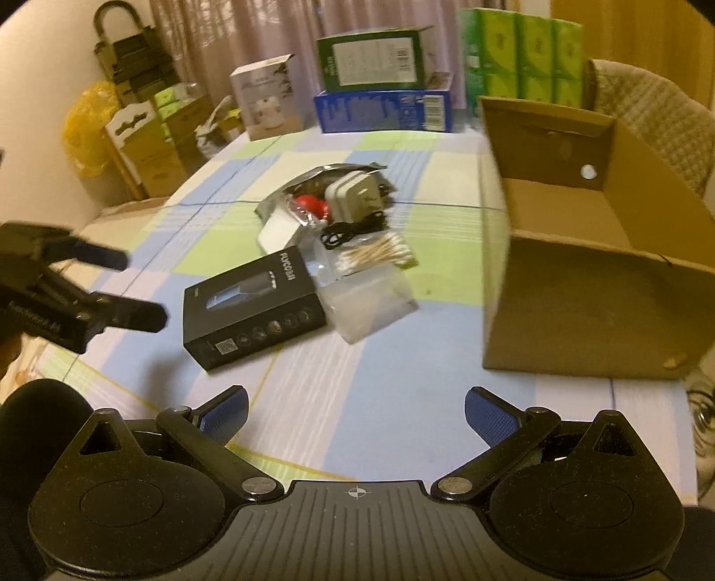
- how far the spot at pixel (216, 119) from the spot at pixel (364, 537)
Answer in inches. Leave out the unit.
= 58.4
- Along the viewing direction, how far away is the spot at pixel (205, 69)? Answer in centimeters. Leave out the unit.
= 143.8
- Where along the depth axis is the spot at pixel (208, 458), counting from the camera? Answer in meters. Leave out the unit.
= 0.065
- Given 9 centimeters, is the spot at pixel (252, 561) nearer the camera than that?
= yes
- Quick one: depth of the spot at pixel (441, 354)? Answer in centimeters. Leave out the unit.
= 27.2
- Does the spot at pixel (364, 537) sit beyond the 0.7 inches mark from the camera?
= yes
